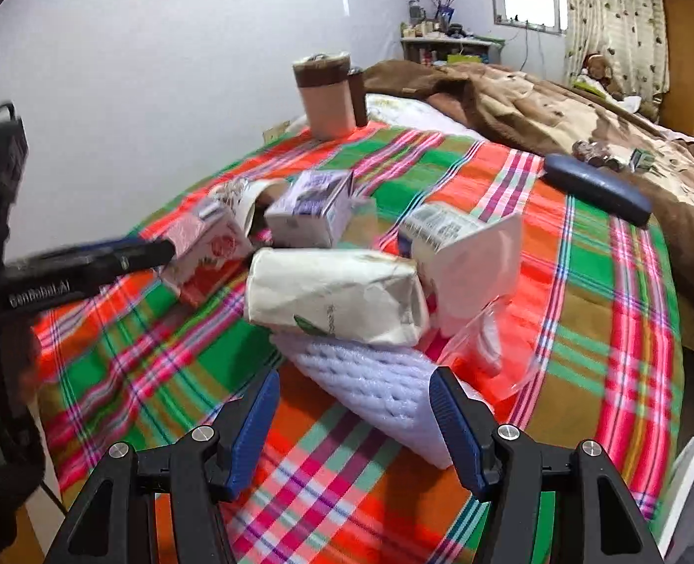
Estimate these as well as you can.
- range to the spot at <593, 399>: 4.7 inches
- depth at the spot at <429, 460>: 4.4 inches
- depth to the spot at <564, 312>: 6.5 inches
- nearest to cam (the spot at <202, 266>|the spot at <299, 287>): the spot at <299, 287>
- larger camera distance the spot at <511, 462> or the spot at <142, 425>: the spot at <142, 425>
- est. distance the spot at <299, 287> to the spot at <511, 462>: 4.2 inches
